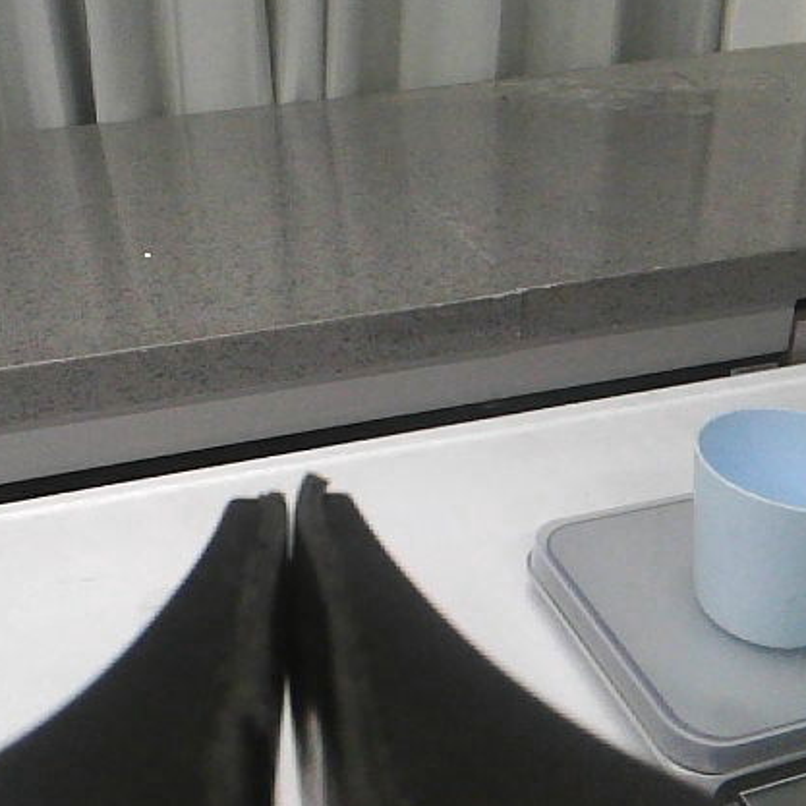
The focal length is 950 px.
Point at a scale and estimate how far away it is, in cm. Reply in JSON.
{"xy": [795, 733], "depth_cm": 37.9}
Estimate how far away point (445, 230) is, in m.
0.722
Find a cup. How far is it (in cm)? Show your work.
Location: (795, 488)
Edge pixels: (796, 410), (796, 646)
Size in pixels = 646 - 410 = 236 px
True size ~ 10.0 cm
Distance = focal length * true size / size in pixels = 950 * 10.0 / 236 = 40.3 cm
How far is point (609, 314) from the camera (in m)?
0.639
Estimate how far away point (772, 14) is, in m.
1.236
